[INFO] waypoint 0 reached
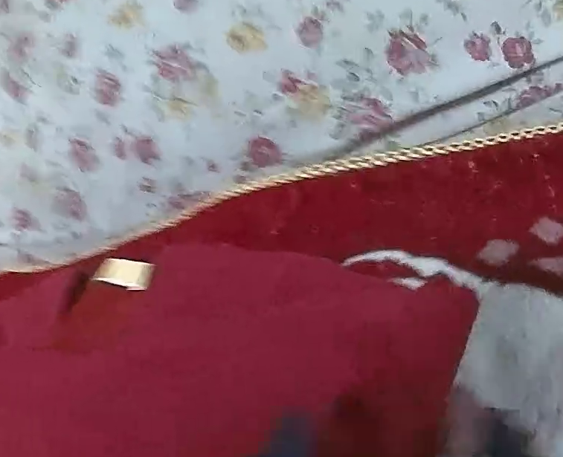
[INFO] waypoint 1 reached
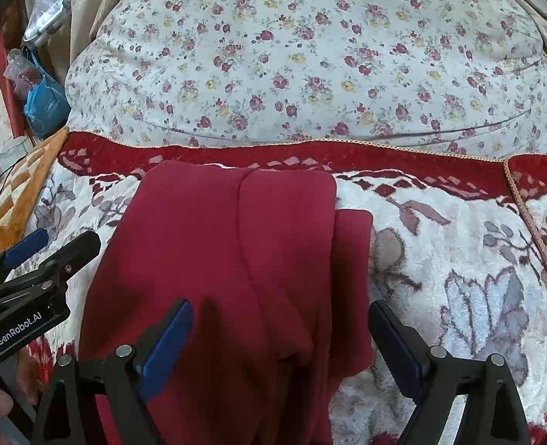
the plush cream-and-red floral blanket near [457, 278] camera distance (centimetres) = 16.5
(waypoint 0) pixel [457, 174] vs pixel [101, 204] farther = pixel [101, 204]
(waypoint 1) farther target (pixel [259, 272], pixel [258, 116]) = pixel [258, 116]
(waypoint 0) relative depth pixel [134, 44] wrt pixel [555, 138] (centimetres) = 7.1
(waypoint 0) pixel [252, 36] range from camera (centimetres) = 28.6
